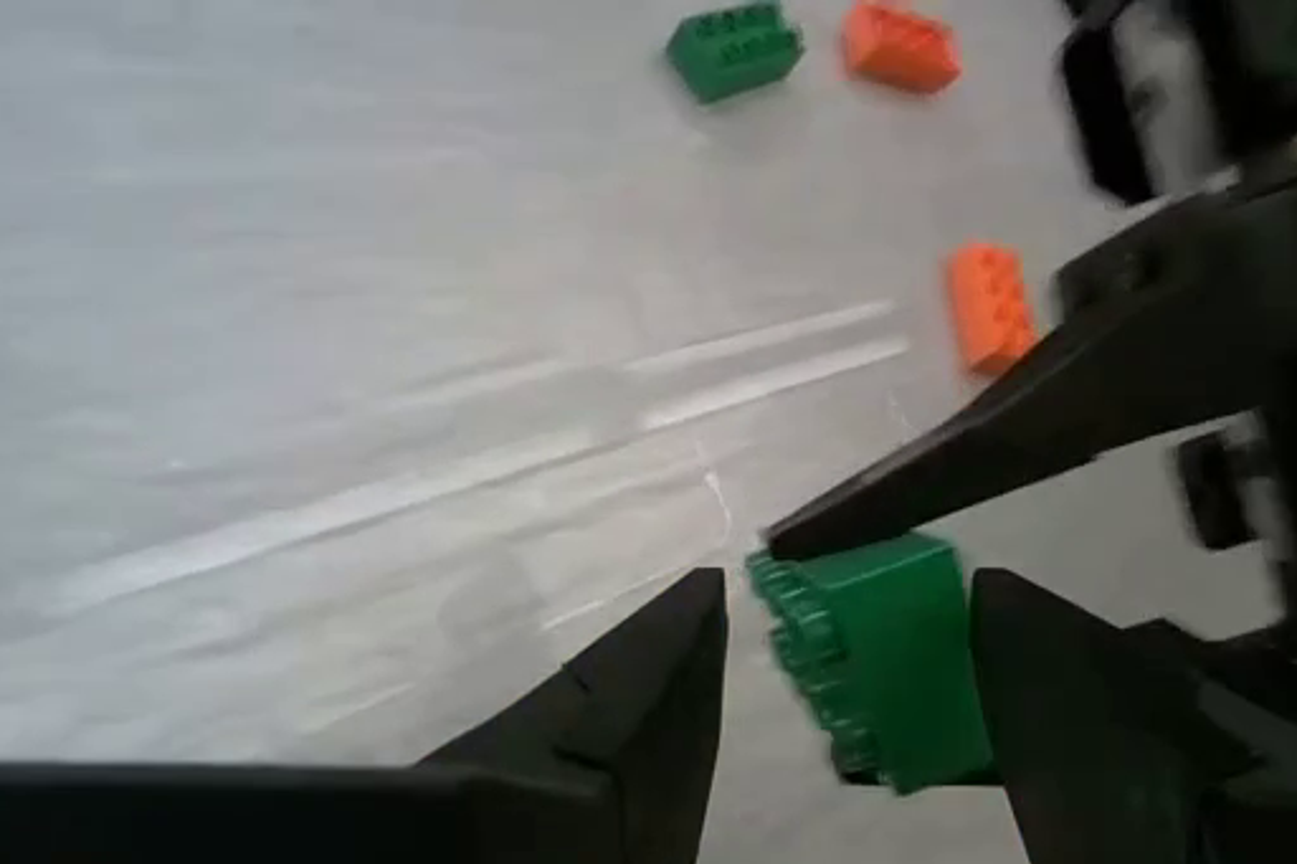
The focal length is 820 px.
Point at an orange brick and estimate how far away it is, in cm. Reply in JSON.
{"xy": [984, 267], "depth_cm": 41.4}
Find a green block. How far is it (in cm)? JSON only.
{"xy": [872, 611], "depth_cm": 11.3}
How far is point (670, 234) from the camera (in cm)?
34.1
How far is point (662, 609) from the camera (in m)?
0.092
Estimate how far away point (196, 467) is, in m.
0.224
